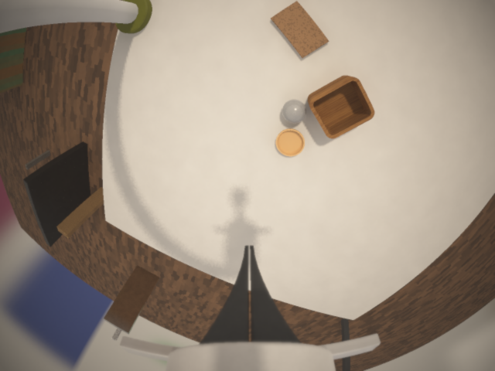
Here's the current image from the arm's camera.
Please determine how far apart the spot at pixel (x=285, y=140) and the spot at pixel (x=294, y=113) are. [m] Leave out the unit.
0.076

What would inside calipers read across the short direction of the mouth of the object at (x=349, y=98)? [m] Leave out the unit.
0.065

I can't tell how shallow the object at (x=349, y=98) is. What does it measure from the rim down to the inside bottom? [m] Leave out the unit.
0.050

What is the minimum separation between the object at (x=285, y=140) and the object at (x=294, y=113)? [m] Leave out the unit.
0.015

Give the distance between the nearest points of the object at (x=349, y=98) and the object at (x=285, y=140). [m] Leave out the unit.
0.040

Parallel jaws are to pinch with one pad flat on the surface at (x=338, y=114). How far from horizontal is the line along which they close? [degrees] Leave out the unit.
90

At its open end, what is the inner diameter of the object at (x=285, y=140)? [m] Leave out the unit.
0.050

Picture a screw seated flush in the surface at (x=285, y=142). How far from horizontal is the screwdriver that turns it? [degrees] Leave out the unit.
89

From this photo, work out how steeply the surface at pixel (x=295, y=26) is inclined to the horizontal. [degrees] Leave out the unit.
0

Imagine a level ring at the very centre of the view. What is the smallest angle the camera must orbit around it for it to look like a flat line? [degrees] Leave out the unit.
57

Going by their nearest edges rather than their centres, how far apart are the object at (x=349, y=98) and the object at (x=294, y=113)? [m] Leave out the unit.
0.007

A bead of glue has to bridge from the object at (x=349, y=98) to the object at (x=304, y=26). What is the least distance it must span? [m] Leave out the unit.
0.062

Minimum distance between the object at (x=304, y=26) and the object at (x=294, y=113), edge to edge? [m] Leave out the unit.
0.075

